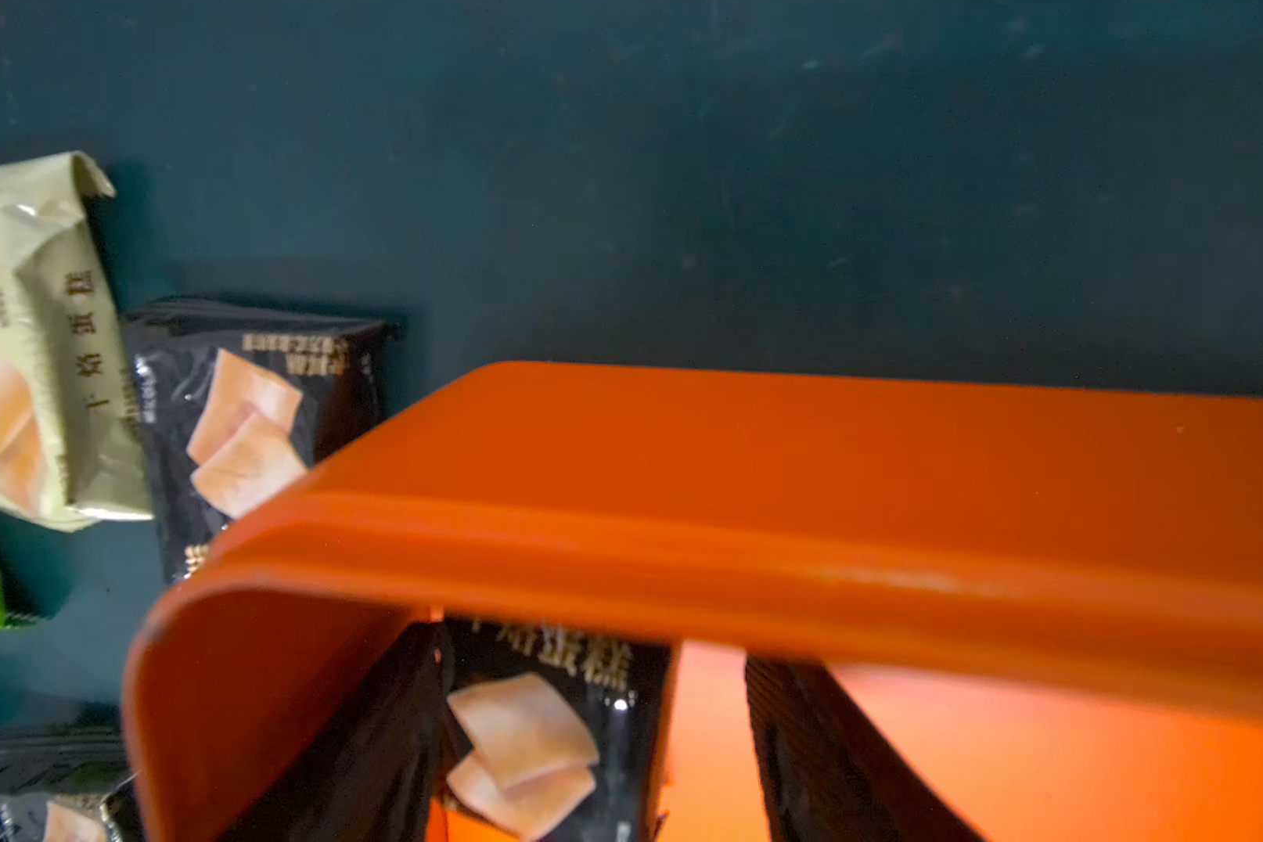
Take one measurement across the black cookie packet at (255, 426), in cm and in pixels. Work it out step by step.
True size ≈ 4.6 cm
Edge pixels: (144, 445), (382, 405)
Size in the image = √((382 - 144)² + (445 - 405)²) = 241 px
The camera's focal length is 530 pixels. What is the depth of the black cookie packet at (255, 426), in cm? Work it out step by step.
Depth = focal length × true size / size in the image = 530 × 4.6 / 241 = 10.1 cm
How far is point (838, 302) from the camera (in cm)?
8.3
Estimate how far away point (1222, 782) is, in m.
0.088
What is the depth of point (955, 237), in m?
0.078
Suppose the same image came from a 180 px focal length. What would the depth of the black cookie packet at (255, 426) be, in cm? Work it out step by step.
Depth = focal length × true size / size in the image = 180 × 4.6 / 241 = 3.4 cm
